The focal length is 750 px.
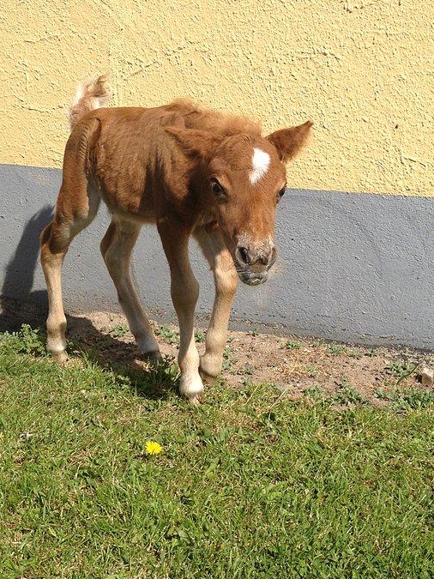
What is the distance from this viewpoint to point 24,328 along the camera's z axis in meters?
5.35

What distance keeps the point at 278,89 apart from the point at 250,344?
176cm

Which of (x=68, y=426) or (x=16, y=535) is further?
(x=68, y=426)

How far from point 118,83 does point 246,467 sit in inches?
124

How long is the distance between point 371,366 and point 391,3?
2.34m

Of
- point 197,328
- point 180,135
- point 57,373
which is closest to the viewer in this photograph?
point 180,135

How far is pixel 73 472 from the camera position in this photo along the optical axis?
3.48m

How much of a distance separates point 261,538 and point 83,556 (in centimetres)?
70

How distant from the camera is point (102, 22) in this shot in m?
5.43

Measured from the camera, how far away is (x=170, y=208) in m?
4.01

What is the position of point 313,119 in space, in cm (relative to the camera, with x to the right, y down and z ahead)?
(65, -115, 505)

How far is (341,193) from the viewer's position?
200 inches

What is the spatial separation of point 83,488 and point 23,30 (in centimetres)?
377

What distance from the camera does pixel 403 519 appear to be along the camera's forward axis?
313cm

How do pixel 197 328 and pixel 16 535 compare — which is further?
pixel 197 328

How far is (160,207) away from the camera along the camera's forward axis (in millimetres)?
4095

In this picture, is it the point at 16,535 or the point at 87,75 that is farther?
the point at 87,75

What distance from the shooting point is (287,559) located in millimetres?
2885

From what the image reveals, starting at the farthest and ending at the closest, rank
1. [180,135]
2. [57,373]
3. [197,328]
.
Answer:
[197,328]
[57,373]
[180,135]

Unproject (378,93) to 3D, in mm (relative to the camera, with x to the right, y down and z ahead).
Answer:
(1063, -1285, 4898)

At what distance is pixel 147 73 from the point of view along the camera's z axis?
212 inches

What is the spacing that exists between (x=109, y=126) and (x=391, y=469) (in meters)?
2.59

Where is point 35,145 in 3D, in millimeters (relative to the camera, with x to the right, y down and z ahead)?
(-1391, -1107, 5824)
